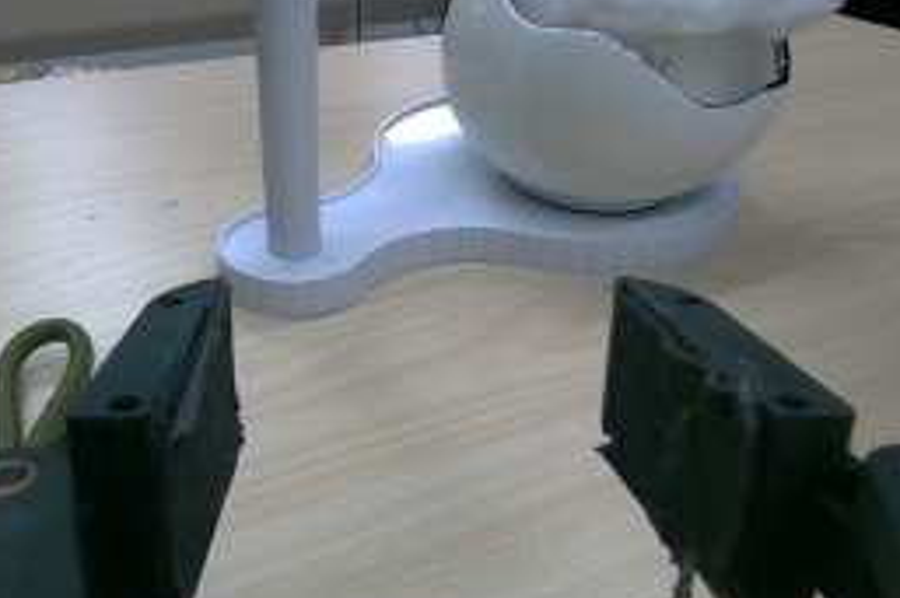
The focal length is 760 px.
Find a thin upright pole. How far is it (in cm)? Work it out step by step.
Pixel: (285, 54)
Edge pixels: (255, 60), (315, 57)
Size in the image = √((315 − 255)² + (60 − 57)²) = 60 px
Actual size ≈ 1.9 cm
Depth = focal length × actual size ÷ size in the image = 760 × 1.9 ÷ 60 = 24.1 cm
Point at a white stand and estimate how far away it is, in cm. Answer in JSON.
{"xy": [442, 218], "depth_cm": 30.5}
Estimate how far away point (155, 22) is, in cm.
154.6
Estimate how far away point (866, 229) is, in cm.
33.5
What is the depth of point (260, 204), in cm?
34.3
